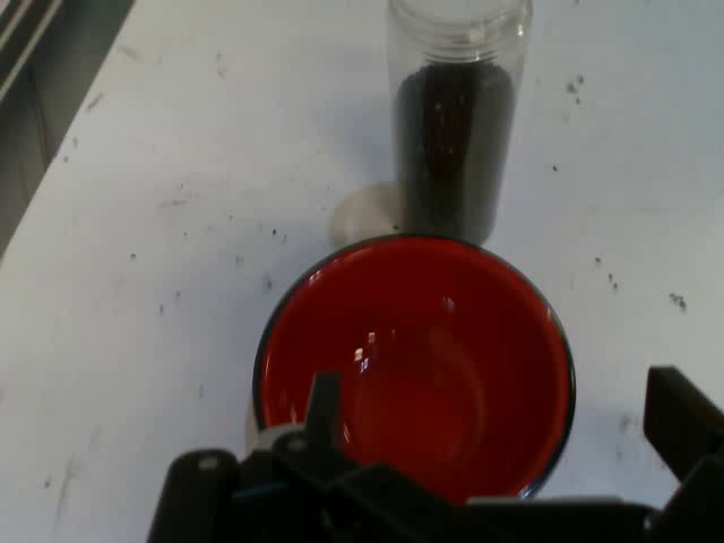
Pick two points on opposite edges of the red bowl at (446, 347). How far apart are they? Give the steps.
Physical span ≈ 15.5 cm
Edges: (280, 303), (571, 416)
Apparent span = √((571 - 280)² + (416 - 303)²) = 312 px
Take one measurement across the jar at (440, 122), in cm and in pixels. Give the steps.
Physical span ≈ 6.0 cm
Edges: (393, 122), (511, 122)
Apparent span = 511 - 393 = 118 px
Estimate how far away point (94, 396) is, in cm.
40.8
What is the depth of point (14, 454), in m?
0.39
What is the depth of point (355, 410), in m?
0.39
